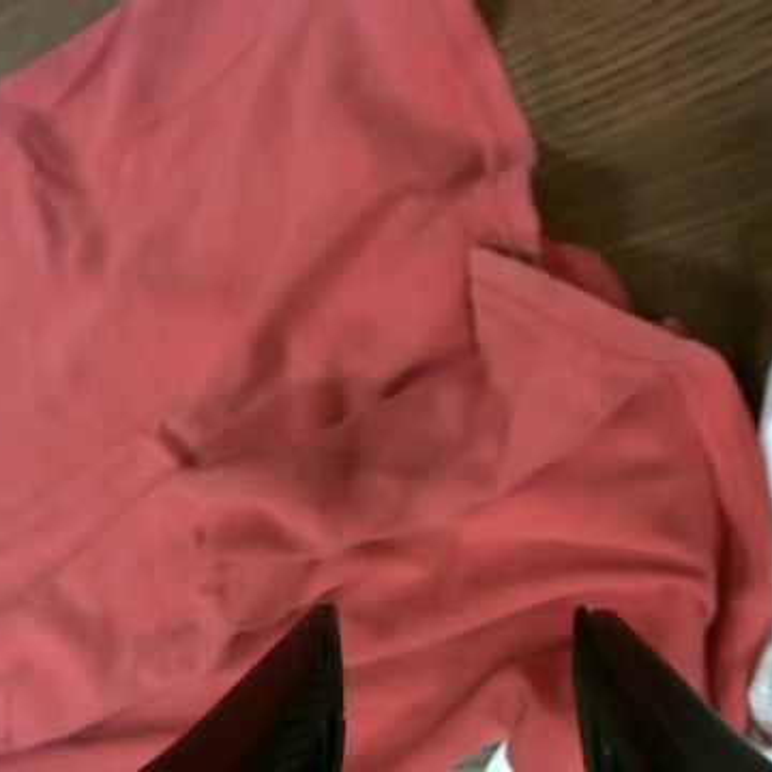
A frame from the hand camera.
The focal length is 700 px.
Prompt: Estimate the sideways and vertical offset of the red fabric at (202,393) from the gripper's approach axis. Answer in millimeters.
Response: 95 millimeters left and 32 millimeters down

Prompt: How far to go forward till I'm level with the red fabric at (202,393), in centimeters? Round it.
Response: ~15 centimeters

